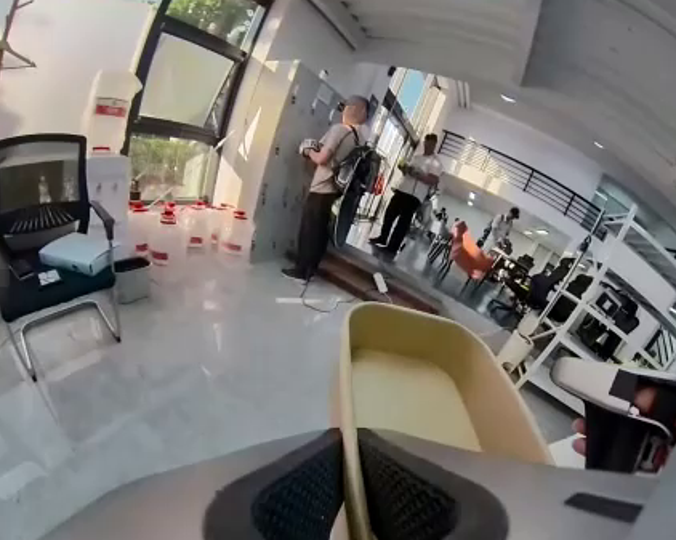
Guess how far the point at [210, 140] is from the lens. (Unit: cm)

I'd estimate 212 centimetres.

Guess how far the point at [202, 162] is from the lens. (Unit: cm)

I'd estimate 226 centimetres.

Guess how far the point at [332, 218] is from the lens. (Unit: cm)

I'd estimate 218 centimetres.

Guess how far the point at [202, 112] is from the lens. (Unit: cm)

I'd estimate 199 centimetres.

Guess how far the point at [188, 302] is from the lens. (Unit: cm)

I'd estimate 146 centimetres.

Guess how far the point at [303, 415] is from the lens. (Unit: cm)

I'd estimate 100 centimetres.

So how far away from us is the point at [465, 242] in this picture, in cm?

Approximately 302 centimetres.

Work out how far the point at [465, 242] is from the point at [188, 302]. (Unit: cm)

They're about 316 centimetres apart.

